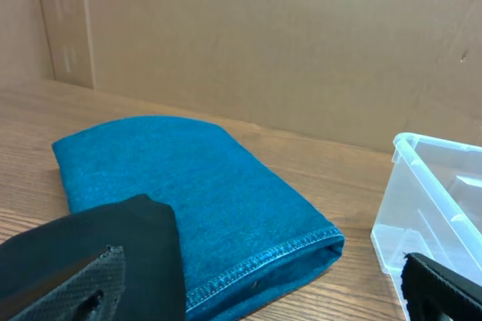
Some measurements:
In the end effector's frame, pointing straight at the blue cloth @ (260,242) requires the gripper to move down.
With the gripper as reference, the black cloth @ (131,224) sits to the left.
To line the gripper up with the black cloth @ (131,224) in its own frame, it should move 9.4 cm to the left and 6.0 cm down.
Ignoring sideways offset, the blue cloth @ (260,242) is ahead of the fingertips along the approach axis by 12.8 cm.
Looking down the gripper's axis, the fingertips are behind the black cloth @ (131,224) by 9.6 cm.
